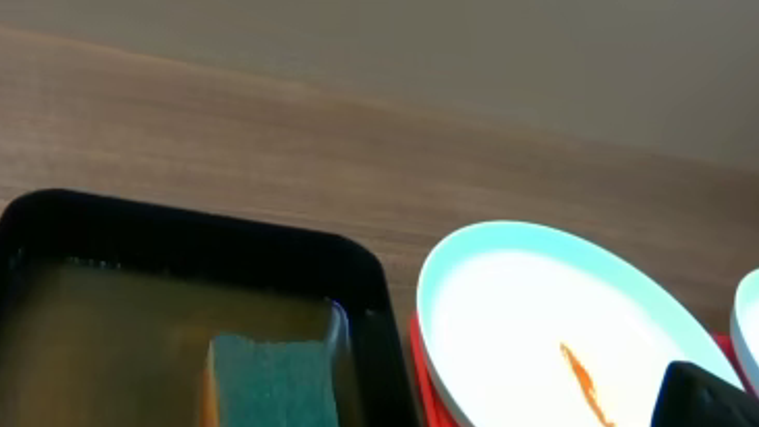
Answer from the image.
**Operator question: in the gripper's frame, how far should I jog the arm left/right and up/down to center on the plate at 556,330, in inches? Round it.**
Go 5in to the right and 7in down.

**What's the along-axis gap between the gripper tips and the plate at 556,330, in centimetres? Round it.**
Something like 23cm.

